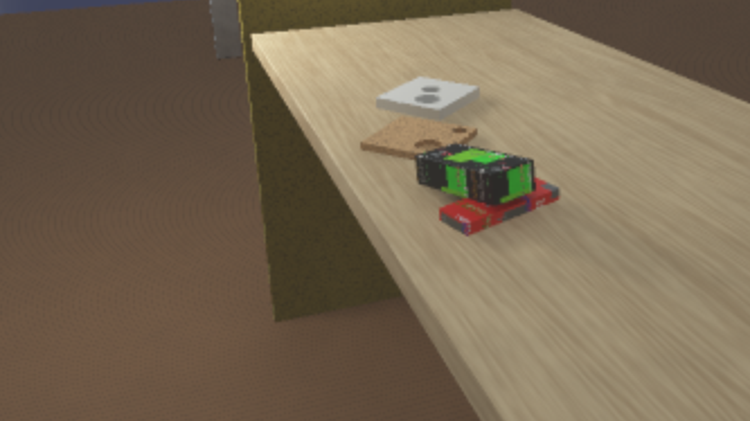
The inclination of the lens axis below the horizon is 27 degrees.
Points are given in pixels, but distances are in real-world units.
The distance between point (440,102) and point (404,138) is 110 millimetres.
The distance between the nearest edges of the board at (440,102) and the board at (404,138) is 23 millimetres.
